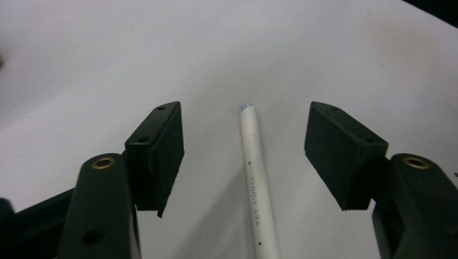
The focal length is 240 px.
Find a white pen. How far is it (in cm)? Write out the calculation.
Pixel: (258, 178)
Endpoints: (247, 183), (267, 180)
Span in pixels = √((267 - 247)² + (183 - 180)²) = 20 px
Physical span ≈ 1.2 cm
Depth = focal length · physical span / span in pixels = 240 · 1.2 / 20 = 14.4 cm
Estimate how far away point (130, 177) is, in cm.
7.6
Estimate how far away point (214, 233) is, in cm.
13.5
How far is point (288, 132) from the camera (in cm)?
17.6
